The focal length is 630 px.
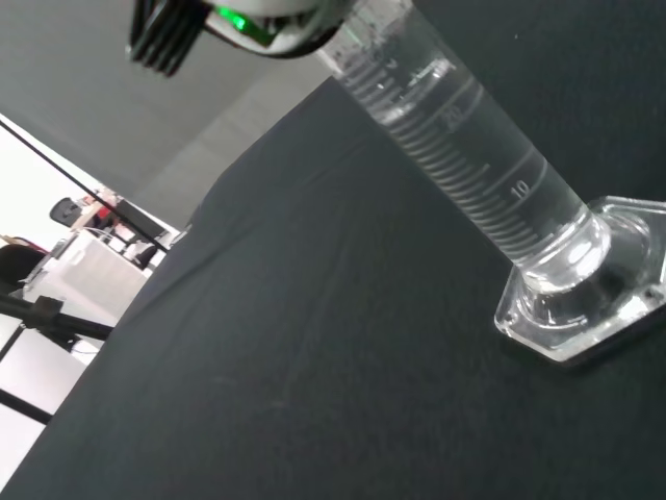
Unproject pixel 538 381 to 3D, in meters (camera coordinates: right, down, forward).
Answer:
(0.058, 0.038, 0.184)

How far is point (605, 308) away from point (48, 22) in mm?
2003

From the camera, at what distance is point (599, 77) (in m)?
0.282

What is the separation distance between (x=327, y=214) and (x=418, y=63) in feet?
0.951

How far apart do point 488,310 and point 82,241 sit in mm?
2706

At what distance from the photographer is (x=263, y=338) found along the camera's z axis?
374 mm

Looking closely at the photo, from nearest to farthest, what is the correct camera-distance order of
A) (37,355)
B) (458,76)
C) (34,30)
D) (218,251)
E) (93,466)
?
(458,76) → (93,466) → (218,251) → (34,30) → (37,355)

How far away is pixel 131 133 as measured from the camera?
209.8cm

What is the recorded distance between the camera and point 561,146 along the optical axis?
10.48 inches

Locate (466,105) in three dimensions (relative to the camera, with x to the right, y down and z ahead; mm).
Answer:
(33, -37, 161)

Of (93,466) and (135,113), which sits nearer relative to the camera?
(93,466)

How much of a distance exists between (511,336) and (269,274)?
272mm

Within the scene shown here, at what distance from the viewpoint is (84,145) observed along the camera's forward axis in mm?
2158

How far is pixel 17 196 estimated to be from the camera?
20.062 ft

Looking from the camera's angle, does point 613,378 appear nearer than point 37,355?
Yes

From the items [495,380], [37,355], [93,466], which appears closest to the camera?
[495,380]

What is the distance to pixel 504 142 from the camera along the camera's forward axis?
0.545 feet

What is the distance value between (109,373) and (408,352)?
1.511 ft

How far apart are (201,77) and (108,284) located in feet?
3.767

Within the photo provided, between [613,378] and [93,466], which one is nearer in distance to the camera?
[613,378]

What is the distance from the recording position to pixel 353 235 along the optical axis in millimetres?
377

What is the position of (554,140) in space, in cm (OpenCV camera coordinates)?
(9.4, -4.8, 27.5)

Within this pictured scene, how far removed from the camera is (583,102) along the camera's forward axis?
10.94 inches
